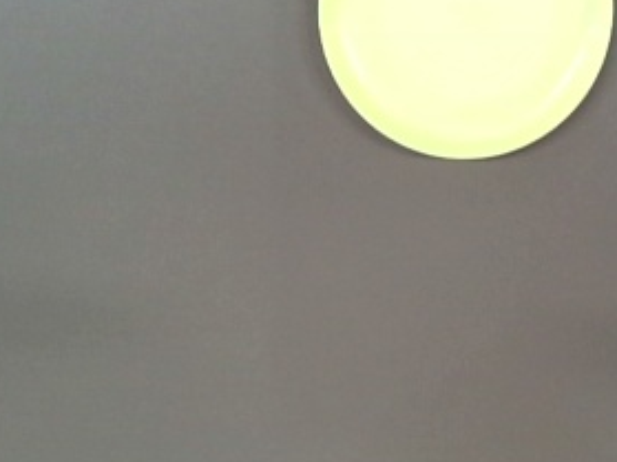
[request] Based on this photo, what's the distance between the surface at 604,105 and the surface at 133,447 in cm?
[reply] Estimated: 41.6 cm.
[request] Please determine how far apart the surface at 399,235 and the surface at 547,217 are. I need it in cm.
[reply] That's roughly 10.1 cm.
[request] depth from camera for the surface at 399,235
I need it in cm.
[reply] About 58.2 cm from the camera.
